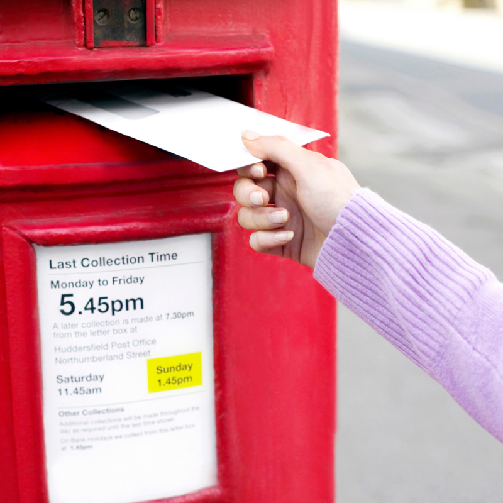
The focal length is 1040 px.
Measure how far the white envelope at (177, 118) and the yellow label at (174, 372) are from each other. (Unit: metres) Tell me briefly.

~0.211 meters

Any idea how far the spot at pixel (346, 281) is from the spot at pixel (195, 261) (metres)? Tell me briefly.

Around 0.127 meters.

Distance of the yellow label at (174, 372) from the lens (metres)? Tell me briefly.

The camera is 0.861 meters from the yellow label at (174, 372).

Hey, which is nearer the camera, the spot at pixel (315, 414) or the white envelope at (177, 118)? Tell me briefly.

Should be the white envelope at (177, 118).

Would the spot at pixel (346, 281) be more than 0.45 meters from the camera in this shot? Write 1 for yes and 0 for no.

1

Judging from the image, how far is the spot at pixel (60, 160) from the spot at pixel (315, 414) (metres)? Tell me briefly.

Looks like 0.327 meters.

